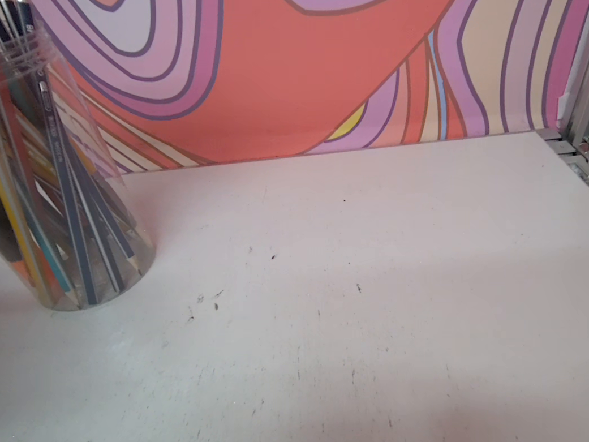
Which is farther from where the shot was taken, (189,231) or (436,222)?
(189,231)

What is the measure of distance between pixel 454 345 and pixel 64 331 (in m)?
0.253

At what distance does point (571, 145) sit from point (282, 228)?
0.326 m

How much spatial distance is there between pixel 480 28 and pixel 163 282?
36.2cm

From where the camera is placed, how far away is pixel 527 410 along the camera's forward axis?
0.175 meters

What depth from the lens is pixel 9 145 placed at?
0.229 meters

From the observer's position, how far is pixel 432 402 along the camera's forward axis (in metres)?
0.188

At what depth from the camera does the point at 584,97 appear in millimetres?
385

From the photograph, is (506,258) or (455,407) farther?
(506,258)

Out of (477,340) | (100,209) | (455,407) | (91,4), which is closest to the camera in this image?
(455,407)

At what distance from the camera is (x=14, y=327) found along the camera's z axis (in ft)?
0.924

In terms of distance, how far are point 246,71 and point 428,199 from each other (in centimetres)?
21.9

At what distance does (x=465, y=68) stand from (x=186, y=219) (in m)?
0.309

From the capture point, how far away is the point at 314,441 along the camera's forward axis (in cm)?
18.4

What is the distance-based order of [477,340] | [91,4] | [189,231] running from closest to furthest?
[477,340], [189,231], [91,4]

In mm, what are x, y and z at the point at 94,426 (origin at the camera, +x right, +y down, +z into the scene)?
(-107, 105, 213)

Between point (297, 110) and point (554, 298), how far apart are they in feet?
0.978

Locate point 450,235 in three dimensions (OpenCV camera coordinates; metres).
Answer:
(0.123, 0.011, 0.284)

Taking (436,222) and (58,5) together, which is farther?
(58,5)

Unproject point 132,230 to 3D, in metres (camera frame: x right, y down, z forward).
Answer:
(-0.114, 0.008, 0.293)

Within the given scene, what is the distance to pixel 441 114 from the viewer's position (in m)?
0.410

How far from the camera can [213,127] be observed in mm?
438

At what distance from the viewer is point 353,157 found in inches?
15.23
